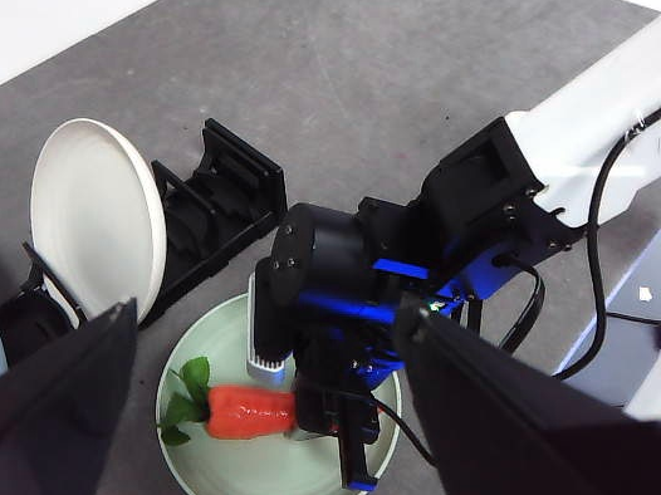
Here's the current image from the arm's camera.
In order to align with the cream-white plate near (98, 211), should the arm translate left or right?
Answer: Left!
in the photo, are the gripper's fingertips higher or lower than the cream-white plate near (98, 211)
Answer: In the photo, the gripper's fingertips appear lower than the cream-white plate near (98, 211).
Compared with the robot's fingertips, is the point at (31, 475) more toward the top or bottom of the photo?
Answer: The point at (31, 475) is closer to the bottom edge than the robot's fingertips.
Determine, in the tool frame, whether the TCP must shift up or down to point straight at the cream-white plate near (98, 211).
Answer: You'd move down.
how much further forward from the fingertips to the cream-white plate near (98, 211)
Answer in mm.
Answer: That'd be 385 mm.
